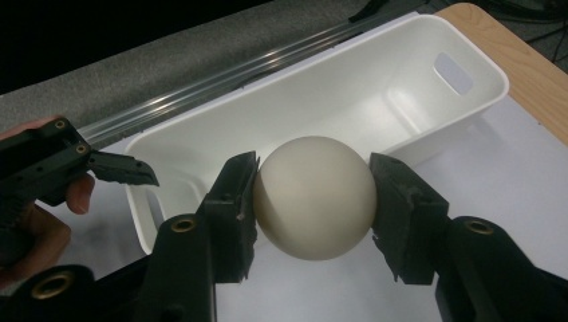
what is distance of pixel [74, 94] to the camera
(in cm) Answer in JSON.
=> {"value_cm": 125.6}
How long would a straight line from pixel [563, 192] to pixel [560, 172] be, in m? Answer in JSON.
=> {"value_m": 0.021}
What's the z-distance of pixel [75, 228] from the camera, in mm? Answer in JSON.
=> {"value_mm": 291}
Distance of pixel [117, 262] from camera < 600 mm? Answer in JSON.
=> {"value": true}
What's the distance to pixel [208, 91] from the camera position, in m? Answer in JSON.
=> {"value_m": 1.226}
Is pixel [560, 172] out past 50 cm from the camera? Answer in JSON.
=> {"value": false}
